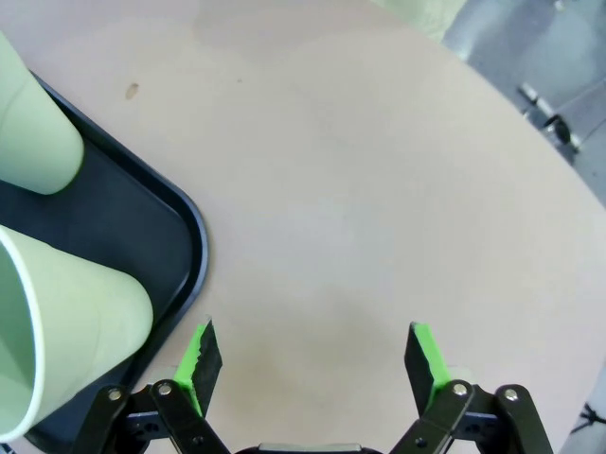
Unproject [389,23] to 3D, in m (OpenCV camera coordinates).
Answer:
(0.088, -0.225, 0.303)

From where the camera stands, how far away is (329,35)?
290 millimetres

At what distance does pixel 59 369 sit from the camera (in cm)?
9.2

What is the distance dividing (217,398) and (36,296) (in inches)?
7.13

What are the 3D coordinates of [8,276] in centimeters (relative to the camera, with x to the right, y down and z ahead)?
(-16.3, 2.1, 13.7)

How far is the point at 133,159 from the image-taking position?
0.24 metres

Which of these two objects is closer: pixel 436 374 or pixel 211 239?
pixel 436 374

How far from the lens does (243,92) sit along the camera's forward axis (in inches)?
10.64

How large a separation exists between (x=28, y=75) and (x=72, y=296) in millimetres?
154

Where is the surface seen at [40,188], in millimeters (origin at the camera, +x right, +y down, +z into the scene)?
(-213, -40, 215)

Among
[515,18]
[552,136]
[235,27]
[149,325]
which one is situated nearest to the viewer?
[149,325]

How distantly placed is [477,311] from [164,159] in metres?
0.29

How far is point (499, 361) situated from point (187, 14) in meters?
0.45

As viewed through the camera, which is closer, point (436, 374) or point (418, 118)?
point (436, 374)

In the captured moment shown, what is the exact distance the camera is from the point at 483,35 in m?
1.40

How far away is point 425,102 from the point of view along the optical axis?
0.29 m

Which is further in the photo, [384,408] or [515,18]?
[515,18]

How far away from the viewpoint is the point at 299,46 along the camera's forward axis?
0.28 meters

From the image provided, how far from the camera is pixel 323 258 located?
259 millimetres

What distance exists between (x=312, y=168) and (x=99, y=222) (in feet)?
0.58

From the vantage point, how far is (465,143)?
291 millimetres

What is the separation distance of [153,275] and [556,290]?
0.38m

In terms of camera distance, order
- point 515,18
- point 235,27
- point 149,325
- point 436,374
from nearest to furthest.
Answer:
point 436,374 < point 149,325 < point 235,27 < point 515,18
